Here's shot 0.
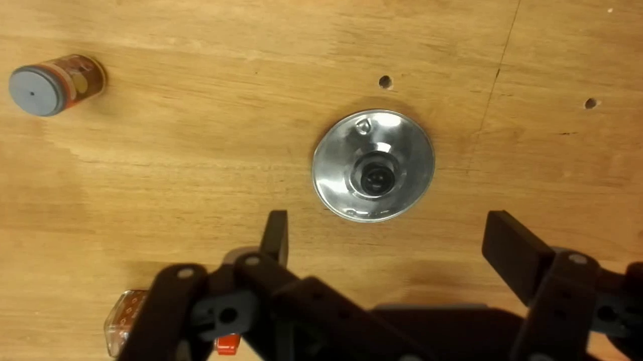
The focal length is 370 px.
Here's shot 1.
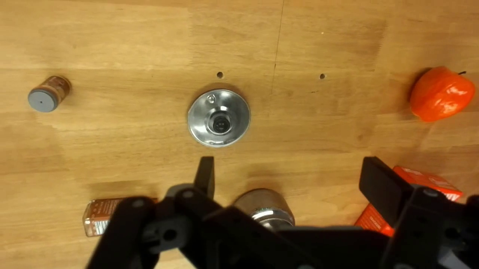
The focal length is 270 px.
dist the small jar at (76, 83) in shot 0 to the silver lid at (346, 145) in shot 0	17.4 cm
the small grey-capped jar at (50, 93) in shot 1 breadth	3.0 cm
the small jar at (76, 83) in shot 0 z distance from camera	21.7 cm
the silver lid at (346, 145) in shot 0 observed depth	27.1 cm
